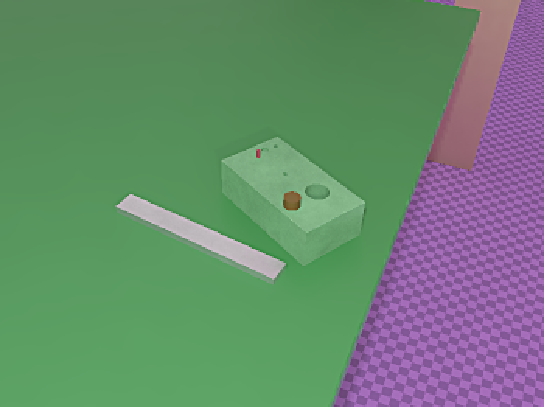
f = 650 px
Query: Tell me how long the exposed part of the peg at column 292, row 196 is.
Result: 1.3 centimeters
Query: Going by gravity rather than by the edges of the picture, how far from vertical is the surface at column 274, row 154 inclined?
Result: 88 deg
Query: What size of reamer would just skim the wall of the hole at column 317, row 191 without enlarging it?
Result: 3.1 centimeters
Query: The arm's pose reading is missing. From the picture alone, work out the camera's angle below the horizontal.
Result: 41 deg
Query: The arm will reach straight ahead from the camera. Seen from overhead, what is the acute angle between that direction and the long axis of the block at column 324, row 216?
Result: 40 deg
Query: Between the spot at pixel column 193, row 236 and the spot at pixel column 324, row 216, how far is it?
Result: 16.3 centimeters
